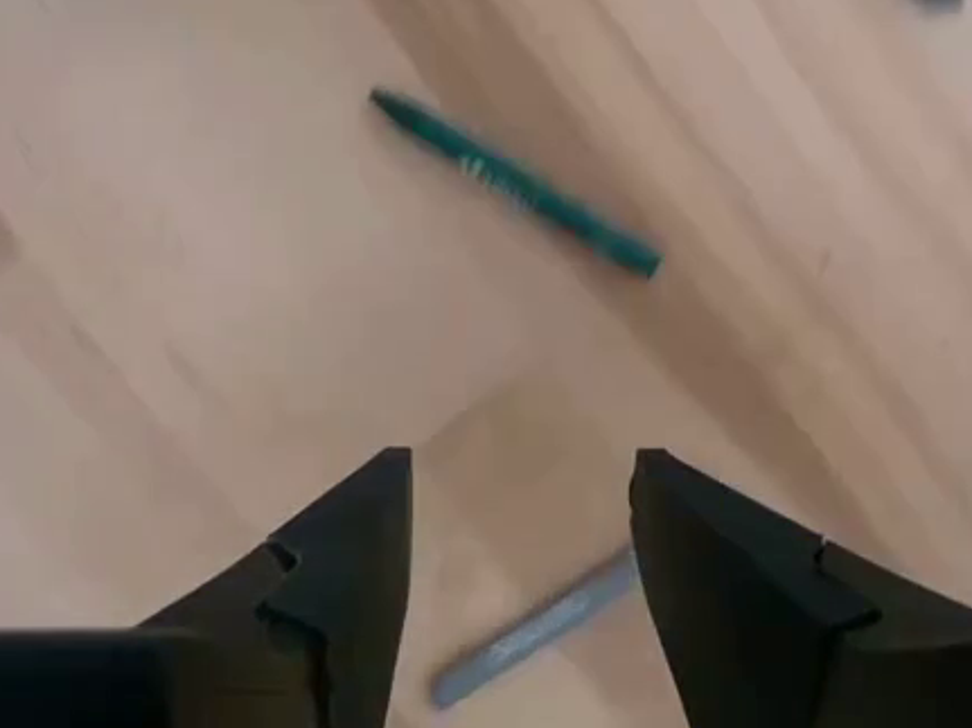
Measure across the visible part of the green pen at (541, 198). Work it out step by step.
Real span: about 8.8 cm
Edges: (369, 95), (655, 267)
Apparent span = sqrt((655 - 369)^2 + (267 - 95)^2) = 334 px
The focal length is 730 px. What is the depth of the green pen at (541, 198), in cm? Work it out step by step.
Depth = focal length * real span / apparent span = 730 * 8.8 / 334 = 19.2 cm
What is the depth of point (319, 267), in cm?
19.5
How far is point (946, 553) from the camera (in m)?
0.215
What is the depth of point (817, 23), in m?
0.204
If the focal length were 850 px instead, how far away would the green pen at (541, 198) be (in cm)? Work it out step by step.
Depth = focal length * real span / apparent span = 850 * 8.8 / 334 = 22.4 cm
